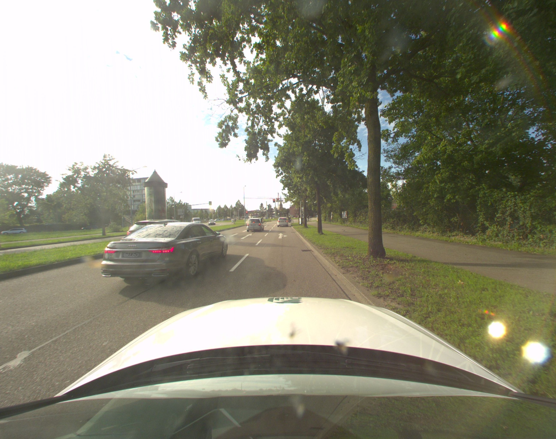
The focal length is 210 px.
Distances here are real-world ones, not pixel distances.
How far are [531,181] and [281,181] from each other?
21.1 m

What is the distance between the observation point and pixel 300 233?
19208mm

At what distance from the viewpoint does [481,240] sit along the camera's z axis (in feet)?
26.8

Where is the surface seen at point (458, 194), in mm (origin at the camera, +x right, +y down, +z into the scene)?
(7762, -1028, 9130)

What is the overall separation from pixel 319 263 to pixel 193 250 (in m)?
3.99

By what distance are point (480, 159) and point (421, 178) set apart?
3.88 meters

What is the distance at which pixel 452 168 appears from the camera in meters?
9.50

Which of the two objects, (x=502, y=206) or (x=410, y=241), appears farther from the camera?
(x=410, y=241)

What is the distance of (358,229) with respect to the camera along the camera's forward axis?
756 inches

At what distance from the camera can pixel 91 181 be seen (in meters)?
24.4

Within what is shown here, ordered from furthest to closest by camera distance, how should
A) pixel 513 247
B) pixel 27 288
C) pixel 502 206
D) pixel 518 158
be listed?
pixel 518 158 → pixel 502 206 → pixel 513 247 → pixel 27 288

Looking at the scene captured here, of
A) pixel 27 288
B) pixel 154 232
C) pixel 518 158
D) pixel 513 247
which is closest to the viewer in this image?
pixel 154 232

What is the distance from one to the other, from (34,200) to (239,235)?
8480 centimetres

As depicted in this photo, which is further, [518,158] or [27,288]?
[518,158]

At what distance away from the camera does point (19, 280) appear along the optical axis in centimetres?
559

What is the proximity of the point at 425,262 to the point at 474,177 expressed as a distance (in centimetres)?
714

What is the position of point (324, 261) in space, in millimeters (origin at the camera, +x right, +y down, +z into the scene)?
(1467, 1453, 7109)

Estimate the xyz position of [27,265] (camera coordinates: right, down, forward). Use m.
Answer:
(-7.85, 1.43, 6.43)

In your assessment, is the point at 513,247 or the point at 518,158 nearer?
the point at 513,247

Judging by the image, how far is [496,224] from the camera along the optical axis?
9.24 meters

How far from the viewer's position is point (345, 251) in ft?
26.9

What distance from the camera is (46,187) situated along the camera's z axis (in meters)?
64.3

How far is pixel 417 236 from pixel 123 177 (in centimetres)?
3241
